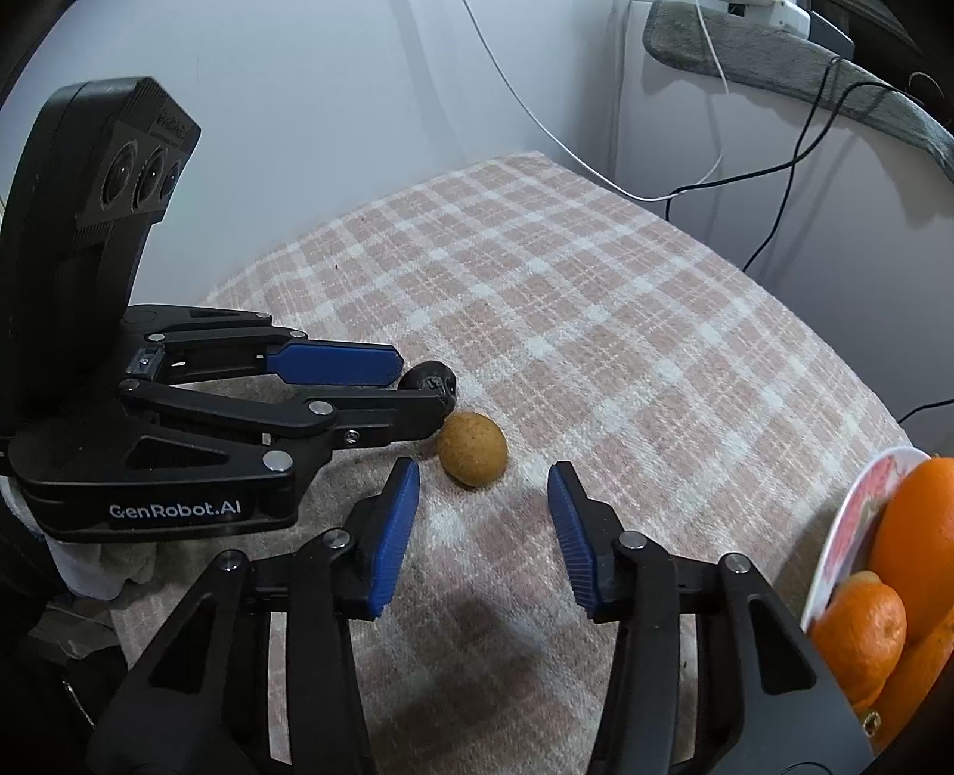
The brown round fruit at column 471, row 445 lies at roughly 13 centimetres from the camera.
